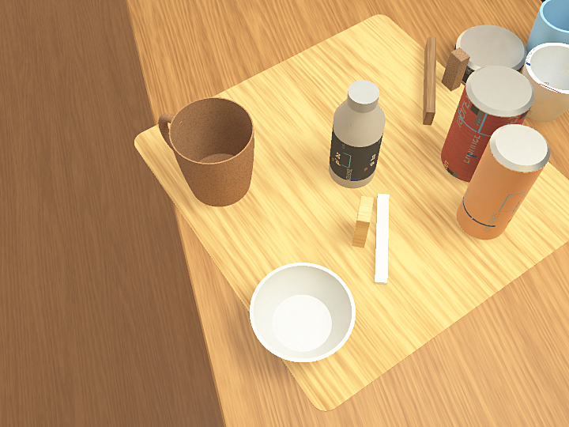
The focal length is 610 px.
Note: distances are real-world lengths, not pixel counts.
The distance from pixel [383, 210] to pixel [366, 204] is 0.06 metres.
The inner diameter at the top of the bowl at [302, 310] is 0.09 metres.
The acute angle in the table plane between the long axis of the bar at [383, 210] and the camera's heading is 7°.
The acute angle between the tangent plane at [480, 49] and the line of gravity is 90°.
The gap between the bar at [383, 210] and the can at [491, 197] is 0.07 metres.
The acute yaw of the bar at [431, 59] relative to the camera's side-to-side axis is 82°.
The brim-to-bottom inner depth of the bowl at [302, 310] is 0.03 metres.
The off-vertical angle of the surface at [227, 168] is 2°.
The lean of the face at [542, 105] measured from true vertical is 12°.
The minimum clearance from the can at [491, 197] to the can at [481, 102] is 0.02 metres.
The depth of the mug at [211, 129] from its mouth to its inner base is 0.09 metres.
